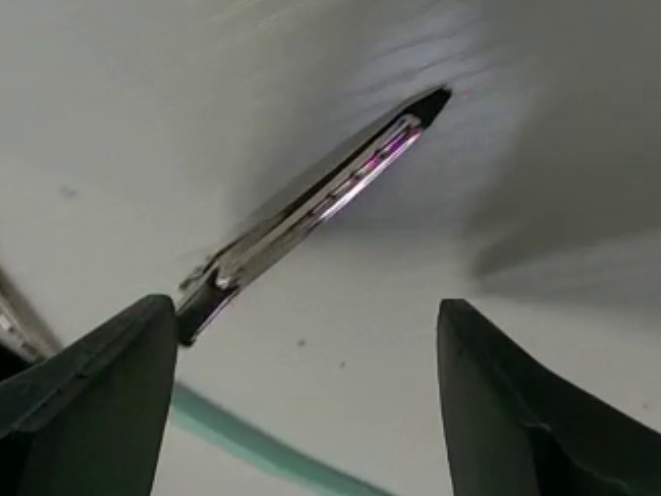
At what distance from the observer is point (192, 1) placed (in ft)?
0.411

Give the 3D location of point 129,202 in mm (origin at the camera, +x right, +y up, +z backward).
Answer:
(-42, 10, -168)

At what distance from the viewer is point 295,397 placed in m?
0.205

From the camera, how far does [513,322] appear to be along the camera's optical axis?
0.521ft

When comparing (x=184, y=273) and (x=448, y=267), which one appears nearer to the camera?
(x=448, y=267)

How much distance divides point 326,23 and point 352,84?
0.011 meters

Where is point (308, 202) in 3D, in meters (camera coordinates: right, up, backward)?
(-0.004, 0.009, -0.150)

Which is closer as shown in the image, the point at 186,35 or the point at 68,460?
the point at 68,460

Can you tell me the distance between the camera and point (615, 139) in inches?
4.75

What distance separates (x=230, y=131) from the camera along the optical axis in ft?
0.471

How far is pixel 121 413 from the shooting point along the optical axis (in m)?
0.115

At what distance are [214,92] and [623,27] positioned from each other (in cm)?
6.8

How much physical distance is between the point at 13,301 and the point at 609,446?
0.174 meters

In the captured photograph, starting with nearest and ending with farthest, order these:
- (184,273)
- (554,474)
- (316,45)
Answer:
(554,474) → (316,45) → (184,273)

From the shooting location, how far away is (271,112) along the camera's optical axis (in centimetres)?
13.8

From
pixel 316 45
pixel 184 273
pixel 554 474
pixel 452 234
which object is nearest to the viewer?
pixel 554 474

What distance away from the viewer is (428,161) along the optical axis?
0.135m

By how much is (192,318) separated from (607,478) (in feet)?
0.419

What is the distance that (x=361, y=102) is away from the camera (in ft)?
0.427

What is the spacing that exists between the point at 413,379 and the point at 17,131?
0.101 m

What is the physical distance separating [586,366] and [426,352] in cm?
3.4

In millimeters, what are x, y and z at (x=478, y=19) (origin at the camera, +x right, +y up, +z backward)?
(21, 33, -113)

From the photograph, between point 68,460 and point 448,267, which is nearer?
point 68,460
